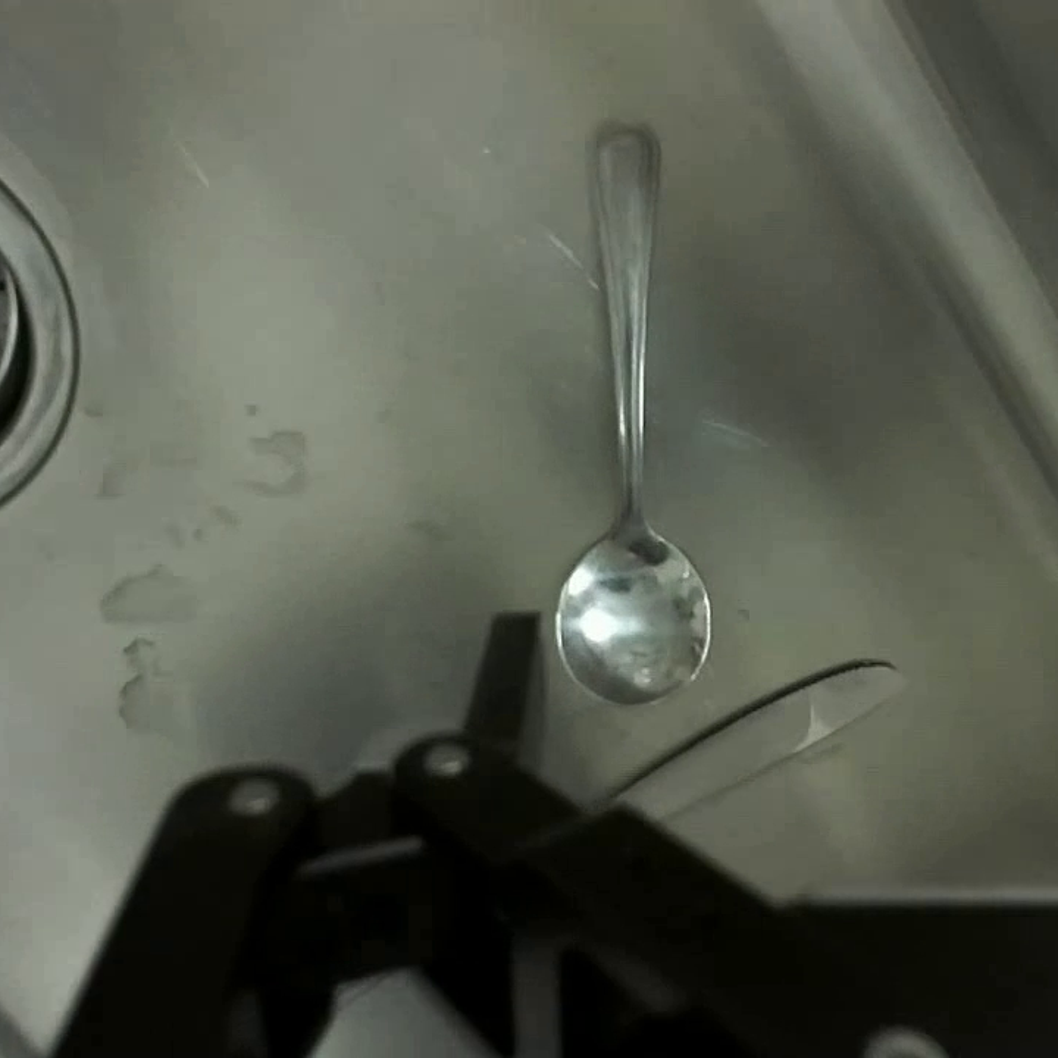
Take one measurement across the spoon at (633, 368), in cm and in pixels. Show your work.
Real span ≈ 16.2 cm
Opposite edges: (633, 127), (633, 704)
Span in the image = 704 - 127 = 577 px
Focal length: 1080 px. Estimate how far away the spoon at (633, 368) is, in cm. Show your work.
Depth = focal length * real span / span in the image = 1080 * 16.2 / 577 = 30.3 cm
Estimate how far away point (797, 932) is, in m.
0.08
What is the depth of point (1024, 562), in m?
0.31
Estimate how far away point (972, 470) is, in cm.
30.4
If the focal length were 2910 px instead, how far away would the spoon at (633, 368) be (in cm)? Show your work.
Depth = focal length * real span / span in the image = 2910 * 16.2 / 577 = 81.7 cm
